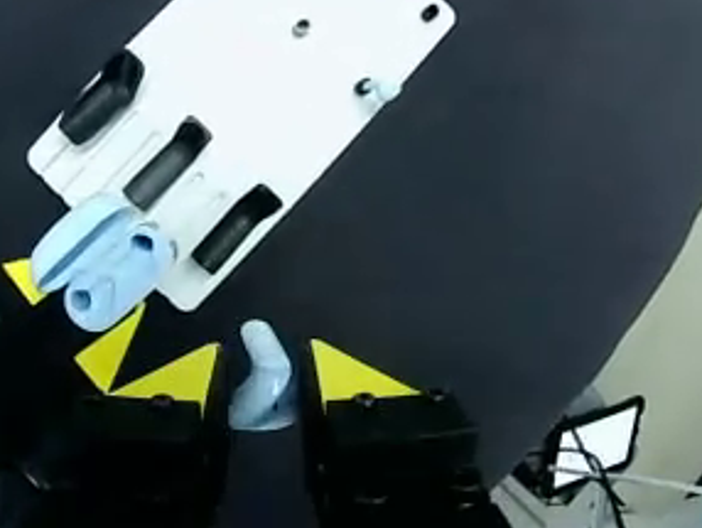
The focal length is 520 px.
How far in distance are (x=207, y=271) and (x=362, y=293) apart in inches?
4.43

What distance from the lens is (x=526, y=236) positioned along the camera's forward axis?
40.2 cm

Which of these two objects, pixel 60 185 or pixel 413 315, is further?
pixel 413 315

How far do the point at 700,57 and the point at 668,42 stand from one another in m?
0.06

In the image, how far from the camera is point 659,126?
0.43 metres

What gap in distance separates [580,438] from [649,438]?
526 mm

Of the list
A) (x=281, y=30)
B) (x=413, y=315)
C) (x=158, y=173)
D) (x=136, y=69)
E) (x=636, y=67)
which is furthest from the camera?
(x=636, y=67)

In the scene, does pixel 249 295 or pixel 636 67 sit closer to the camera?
pixel 249 295

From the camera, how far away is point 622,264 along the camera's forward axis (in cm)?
43.5

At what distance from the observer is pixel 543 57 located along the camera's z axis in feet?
1.27

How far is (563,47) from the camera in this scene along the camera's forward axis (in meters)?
0.39

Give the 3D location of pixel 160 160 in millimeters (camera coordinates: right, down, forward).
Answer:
(-117, -62, 301)

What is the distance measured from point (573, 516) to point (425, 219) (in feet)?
1.43

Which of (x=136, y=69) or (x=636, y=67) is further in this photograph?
(x=636, y=67)

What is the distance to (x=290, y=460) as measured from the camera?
0.38 meters

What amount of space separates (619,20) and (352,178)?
1.013ft

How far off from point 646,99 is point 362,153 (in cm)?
29.7

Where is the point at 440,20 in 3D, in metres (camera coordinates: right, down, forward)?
(0.072, -0.179, 0.357)

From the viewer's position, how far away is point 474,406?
41.2 cm

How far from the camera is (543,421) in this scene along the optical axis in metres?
0.43

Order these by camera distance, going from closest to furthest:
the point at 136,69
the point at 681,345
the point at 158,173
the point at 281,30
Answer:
the point at 136,69
the point at 158,173
the point at 281,30
the point at 681,345

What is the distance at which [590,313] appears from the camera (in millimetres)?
431

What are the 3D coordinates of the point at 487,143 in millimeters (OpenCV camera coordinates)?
(106, -89, 383)
